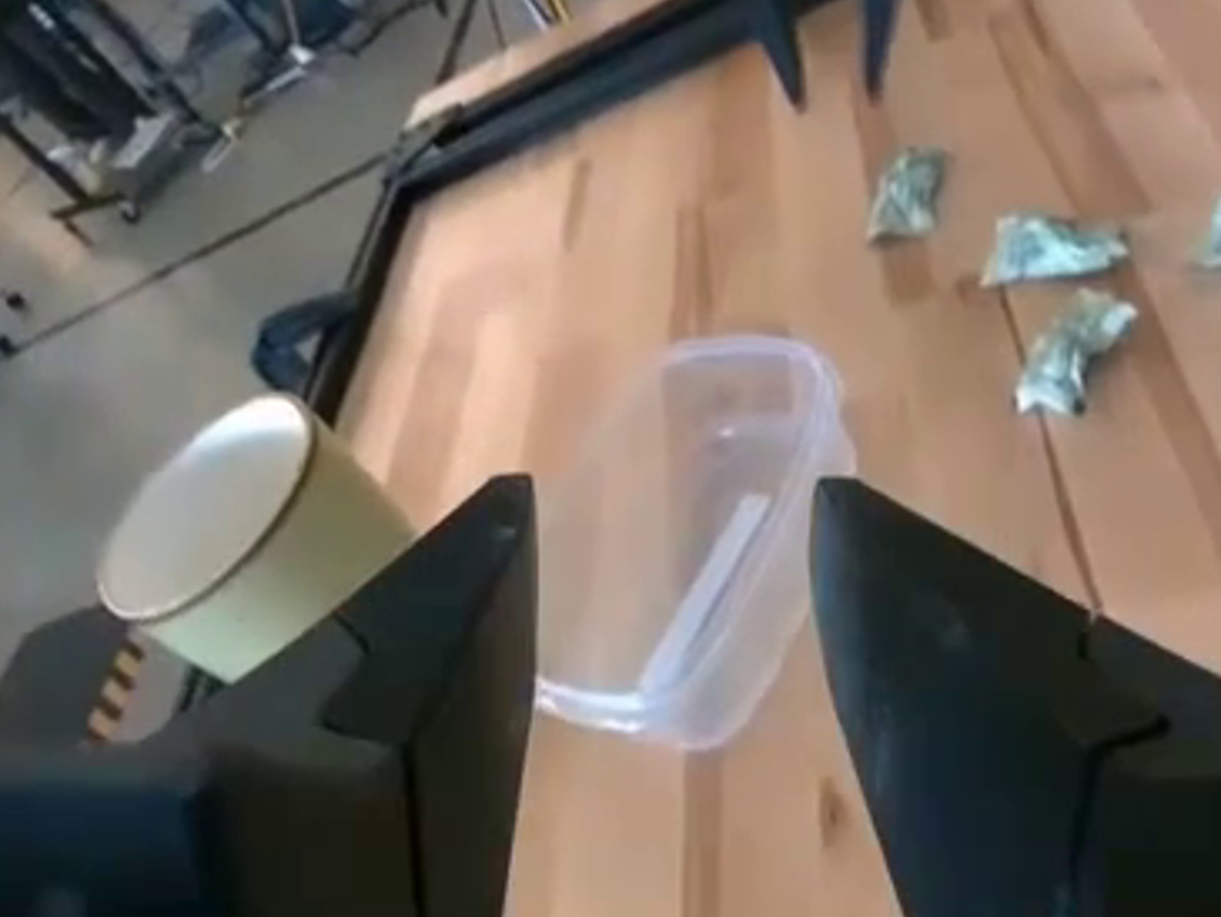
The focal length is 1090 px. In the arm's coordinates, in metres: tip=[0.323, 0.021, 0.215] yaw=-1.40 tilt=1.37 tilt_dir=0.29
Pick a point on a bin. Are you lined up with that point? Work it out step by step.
Bin: at (704, 543)
Going straight down, the gripper lands: below the image
Offset right in the image ≈ -0.070 m
Offset up in the image ≈ 0.209 m
Image right, in the arm's axes = (cos(yaw), sin(yaw)) = (cos(-1.40), sin(-1.40)) = (0.170, -0.985)
Image up, in the arm's axes = (-sin(yaw), cos(yaw)) = (0.985, 0.170)
Move = offset right × image right + offset up × image up = -0.070 × (0.170, -0.985) + 0.209 × (0.985, 0.170) = (0.194, 0.104) m
Target = tip + move = (0.323, 0.021) + (0.194, 0.104) = (0.517, 0.125) m
Distance to move = √(0.194² + 0.104²) = 0.220 m
Lined up (within 0.02 m)? 0.220 ≥ 0.02, so no
